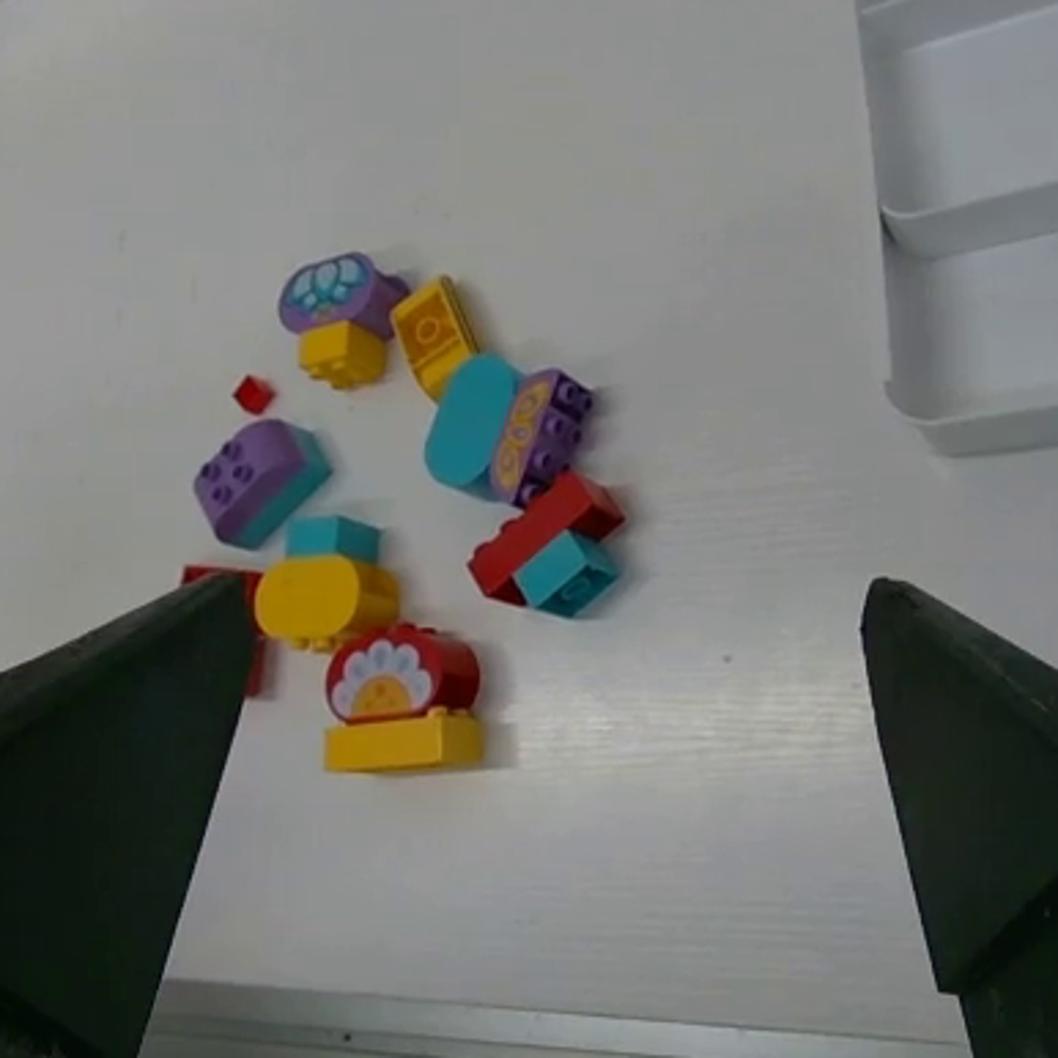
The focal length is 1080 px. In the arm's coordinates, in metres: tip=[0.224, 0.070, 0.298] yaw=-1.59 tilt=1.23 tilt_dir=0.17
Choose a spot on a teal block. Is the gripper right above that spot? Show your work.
Teal block: pixel (574, 568)
Where the gripper would land: (955, 730)
Offset right in the image ≈ -0.138 m
Offset up in the image ≈ 0.067 m
Image right, in the arm's axes = (cos(yaw), sin(yaw)) = (cos(-1.59), sin(-1.59)) = (-0.019, -1.000)
Image up, in the arm's axes = (-sin(yaw), cos(yaw)) = (1.000, -0.019)
Move = offset right · image right + offset up · image up = -0.138 · (-0.019, -1.000) + 0.067 · (1.000, -0.019) = (0.070, 0.137) m
New position = tip + move = (0.224, 0.070) + (0.070, 0.137) = (0.294, 0.207) m
Length of the move = √(0.070² + 0.137²) = 0.154 m
Lined up (within 0.02 m)? 0.154 ≥ 0.02, so no
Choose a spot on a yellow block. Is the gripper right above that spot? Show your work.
Yellow block: pixel (445, 735)
Where the gripper would land: (955, 730)
Offset right in the image ≈ -0.202 m
Offset up in the image ≈ 0.002 m
Image right, in the arm's axes = (cos(yaw), sin(yaw)) = (cos(-1.59), sin(-1.59)) = (-0.019, -1.000)
Image up, in the arm's axes = (-sin(yaw), cos(yaw)) = (1.000, -0.019)
Move = offset right · image right + offset up · image up = -0.202 · (-0.019, -1.000) + 0.002 · (1.000, -0.019) = (0.006, 0.202) m
New position = tip + move = (0.224, 0.070) + (0.006, 0.202) = (0.230, 0.272) m
Length of the move = √(0.006² + 0.202²) = 0.202 m
Lined up (within 0.02 m)? 0.202 ≥ 0.02, so no
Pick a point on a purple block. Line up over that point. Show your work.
Purple block: pixel (341, 289)
Where the gripper would land: (955, 730)
Offset right in the image ≈ -0.269 m
Offset up in the image ≈ 0.222 m
Image right, in the arm's axes = (cos(yaw), sin(yaw)) = (cos(-1.59), sin(-1.59)) = (-0.019, -1.000)
Image up, in the arm's axes = (-sin(yaw), cos(yaw)) = (1.000, -0.019)
Move = offset right · image right + offset up · image up = -0.269 · (-0.019, -1.000) + 0.222 · (1.000, -0.019) = (0.227, 0.265) m
New position = tip + move = (0.224, 0.070) + (0.227, 0.265) = (0.451, 0.335) m
Length of the move = √(0.227² + 0.265²) = 0.349 m
Lined up already (within 0.02 m)? 0.349 ≥ 0.02, so no
